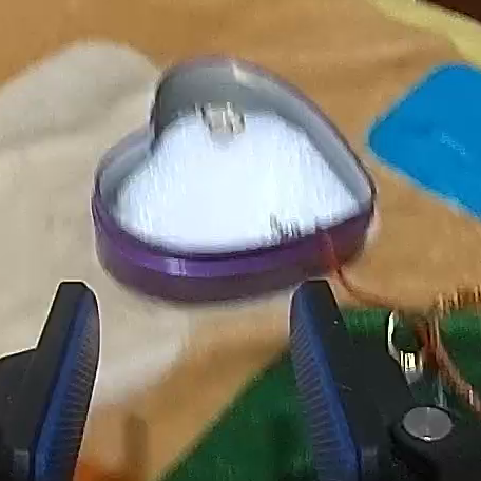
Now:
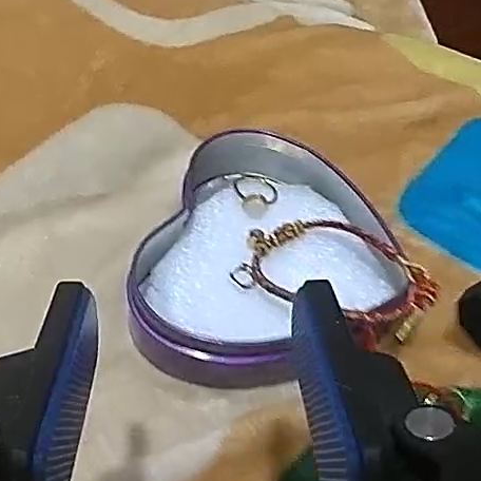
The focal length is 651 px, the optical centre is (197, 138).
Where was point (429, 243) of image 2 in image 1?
[398, 172]
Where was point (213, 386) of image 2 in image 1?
[175, 299]
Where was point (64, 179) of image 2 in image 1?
[38, 110]
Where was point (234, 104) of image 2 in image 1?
[205, 43]
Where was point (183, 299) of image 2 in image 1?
[146, 214]
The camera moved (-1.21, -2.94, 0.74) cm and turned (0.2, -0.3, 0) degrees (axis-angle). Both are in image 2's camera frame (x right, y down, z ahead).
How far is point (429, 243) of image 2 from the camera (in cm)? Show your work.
Match in image 1: (398, 172)
Lens distortion: too large to triangulate
Depth ≈ 27.2 cm
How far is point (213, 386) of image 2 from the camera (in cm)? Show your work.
Match in image 1: (175, 299)
Lens distortion: too large to triangulate
Depth ≈ 22.0 cm
